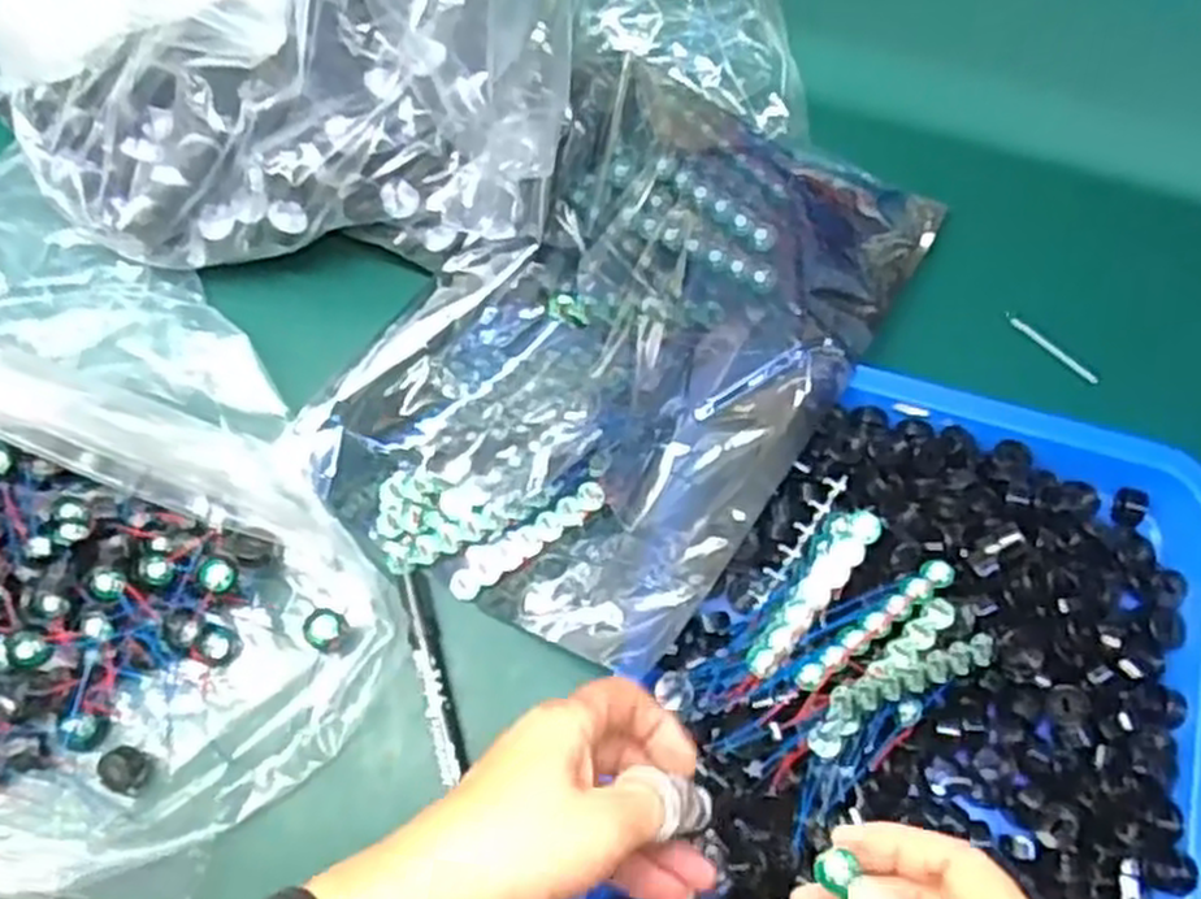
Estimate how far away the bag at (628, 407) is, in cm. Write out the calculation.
Endpoints: (755, 126), (457, 595)
Physical span ≈ 30.4 cm
Apparent span = sqrt((755 - 457)^2 + (595 - 126)^2) = 556 px
Focal length ≈ 1000 px
Depth = focal length * physical span / apparent span = 1000 * 30.4 / 556 = 54.7 cm
